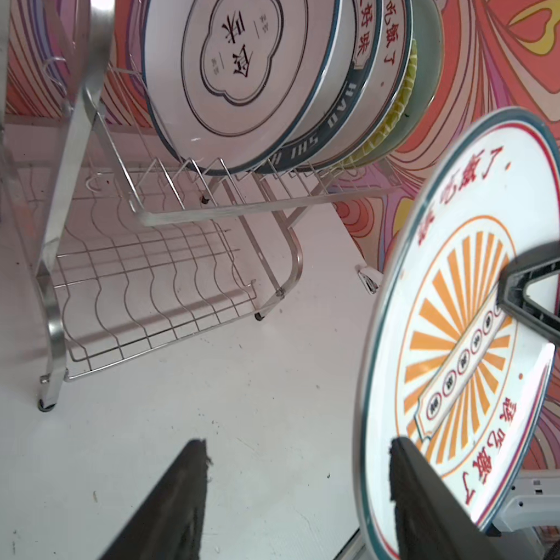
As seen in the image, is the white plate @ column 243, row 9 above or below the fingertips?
above
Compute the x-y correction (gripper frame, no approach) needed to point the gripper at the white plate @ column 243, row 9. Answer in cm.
left 4 cm / up 12 cm
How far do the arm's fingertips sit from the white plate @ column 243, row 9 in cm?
about 30 cm
